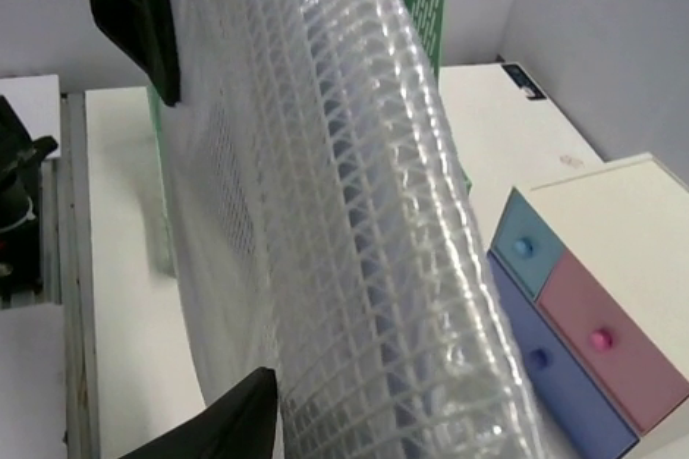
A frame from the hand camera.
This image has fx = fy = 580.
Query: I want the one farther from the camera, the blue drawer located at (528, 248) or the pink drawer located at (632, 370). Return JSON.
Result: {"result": "blue drawer"}
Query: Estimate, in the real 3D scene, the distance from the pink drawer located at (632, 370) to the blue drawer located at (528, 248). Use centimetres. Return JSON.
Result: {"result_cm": 14.2}
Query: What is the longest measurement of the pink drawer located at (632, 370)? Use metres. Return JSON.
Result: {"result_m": 0.146}
